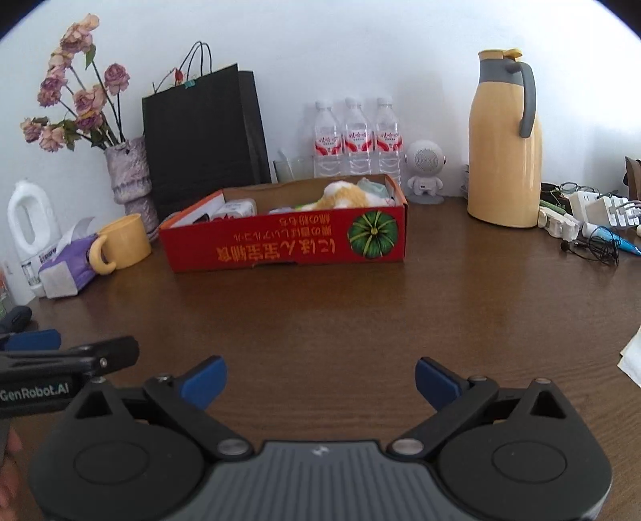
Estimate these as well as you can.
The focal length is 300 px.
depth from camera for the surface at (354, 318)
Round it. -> Approx. 11 in.
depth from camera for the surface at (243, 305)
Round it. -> Approx. 12 in.
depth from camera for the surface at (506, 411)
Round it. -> Approx. 3 in.
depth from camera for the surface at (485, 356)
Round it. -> Approx. 8 in.
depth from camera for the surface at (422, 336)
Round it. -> Approx. 9 in.
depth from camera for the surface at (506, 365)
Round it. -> Approx. 8 in.
